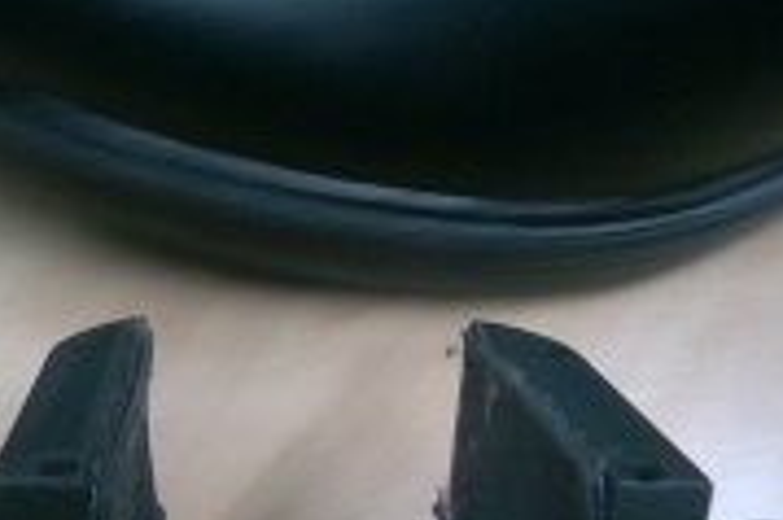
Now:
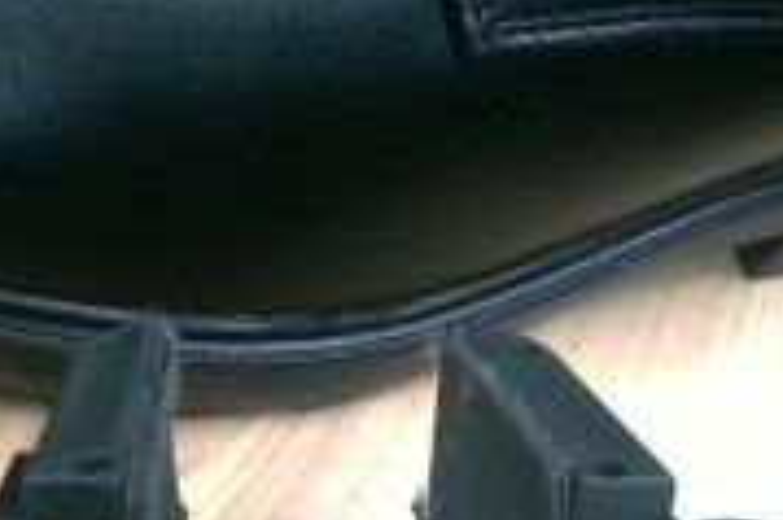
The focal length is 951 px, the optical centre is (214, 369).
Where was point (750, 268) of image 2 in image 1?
out of view
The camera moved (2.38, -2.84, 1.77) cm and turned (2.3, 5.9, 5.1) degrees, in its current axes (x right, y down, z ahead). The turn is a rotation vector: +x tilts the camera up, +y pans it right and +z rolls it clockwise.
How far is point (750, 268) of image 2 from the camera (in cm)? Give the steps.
In image 1: out of view, so can't triangulate
Depth by eye ≈ 17.2 cm
